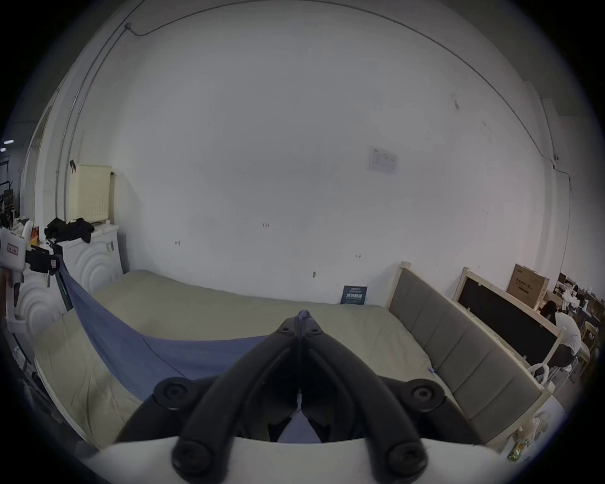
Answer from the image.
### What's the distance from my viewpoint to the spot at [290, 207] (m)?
1.039 m

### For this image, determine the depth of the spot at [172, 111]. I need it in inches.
33.2 in

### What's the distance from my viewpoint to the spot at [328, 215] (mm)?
1054 mm

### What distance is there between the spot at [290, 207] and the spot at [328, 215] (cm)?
23.1 cm

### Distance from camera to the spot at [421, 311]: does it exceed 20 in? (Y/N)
Y

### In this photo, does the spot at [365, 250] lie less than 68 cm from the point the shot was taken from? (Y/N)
N

